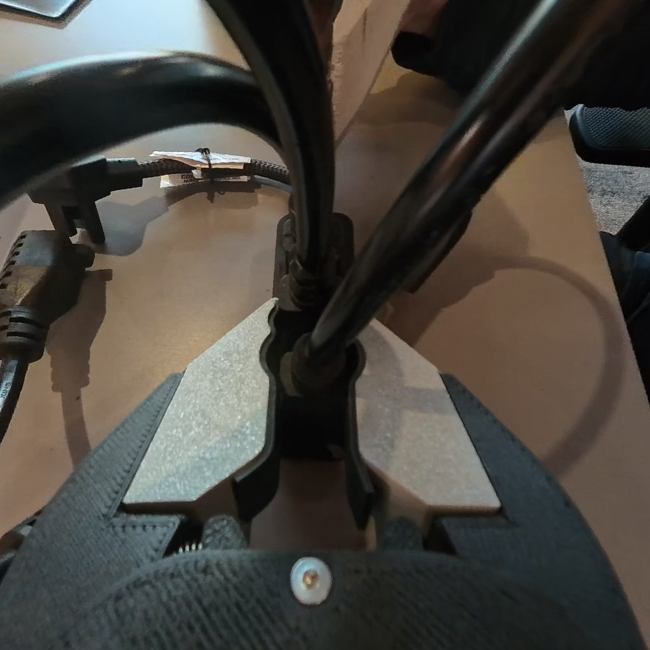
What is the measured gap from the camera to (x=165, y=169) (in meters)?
0.200

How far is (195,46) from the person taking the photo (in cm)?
27.3

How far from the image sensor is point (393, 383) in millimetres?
91

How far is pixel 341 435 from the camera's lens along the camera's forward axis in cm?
13.2

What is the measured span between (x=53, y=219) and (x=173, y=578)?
0.197 m

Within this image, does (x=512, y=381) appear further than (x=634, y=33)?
No

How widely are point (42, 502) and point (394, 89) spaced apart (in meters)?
0.319

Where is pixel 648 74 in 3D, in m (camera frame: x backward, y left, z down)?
(-0.236, -0.206, -0.160)

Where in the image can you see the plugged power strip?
(340,245)

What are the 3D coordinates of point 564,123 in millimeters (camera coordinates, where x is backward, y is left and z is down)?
(-250, -163, -137)

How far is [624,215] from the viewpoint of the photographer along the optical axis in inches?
46.32

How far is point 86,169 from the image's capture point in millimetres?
167

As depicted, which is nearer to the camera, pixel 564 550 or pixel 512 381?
pixel 564 550

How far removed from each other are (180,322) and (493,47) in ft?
0.791

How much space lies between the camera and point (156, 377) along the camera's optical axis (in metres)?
0.166

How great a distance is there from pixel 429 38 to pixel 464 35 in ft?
0.064

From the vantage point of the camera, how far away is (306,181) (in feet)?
0.207

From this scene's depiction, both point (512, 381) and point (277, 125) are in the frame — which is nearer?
point (277, 125)
